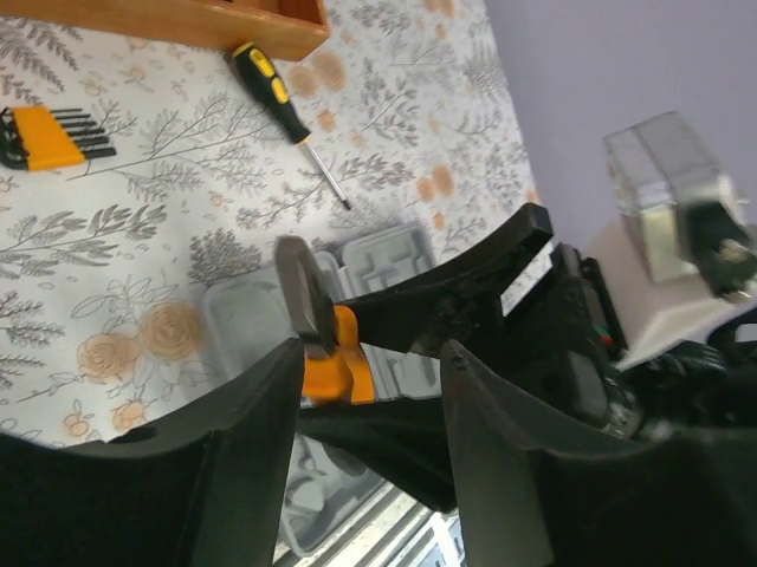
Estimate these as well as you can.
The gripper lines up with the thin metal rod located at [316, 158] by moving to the left.
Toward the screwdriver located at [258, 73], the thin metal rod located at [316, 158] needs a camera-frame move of 3.7 centimeters left, 5.0 centimeters up and 5.6 centimeters back.
